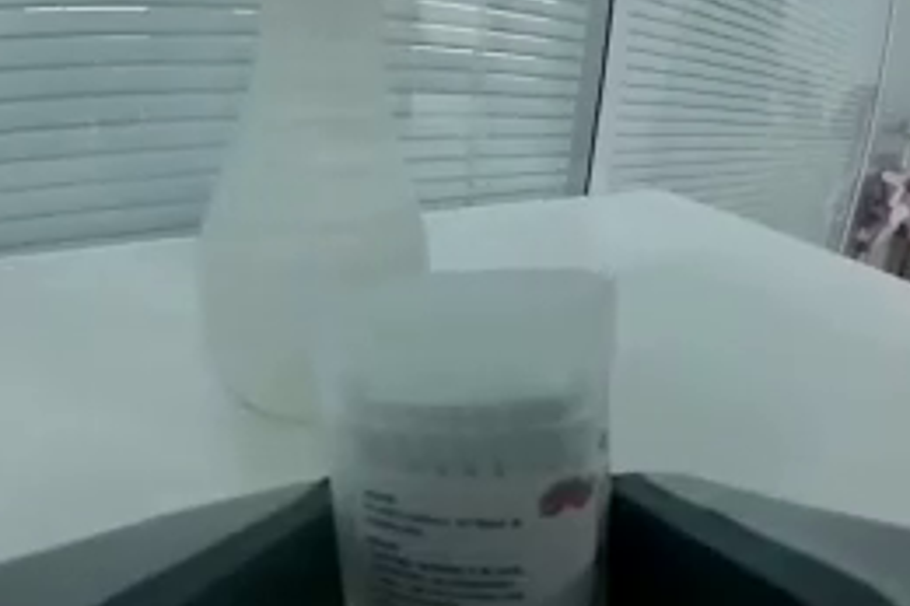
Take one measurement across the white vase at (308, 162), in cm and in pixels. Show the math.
True span ≈ 6.7 cm
Edge pixels: (225, 162), (404, 162)
Span in pixels = 404 - 225 = 179 px
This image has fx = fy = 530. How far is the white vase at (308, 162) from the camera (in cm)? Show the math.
Distance = focal length × true span / span in pixels = 530 × 6.7 / 179 = 19.8 cm
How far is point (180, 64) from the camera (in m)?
0.370
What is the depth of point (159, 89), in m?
0.365
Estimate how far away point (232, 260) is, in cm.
18.3
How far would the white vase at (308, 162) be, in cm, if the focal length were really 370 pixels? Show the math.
Distance = focal length × true span / span in pixels = 370 × 6.7 / 179 = 13.8 cm
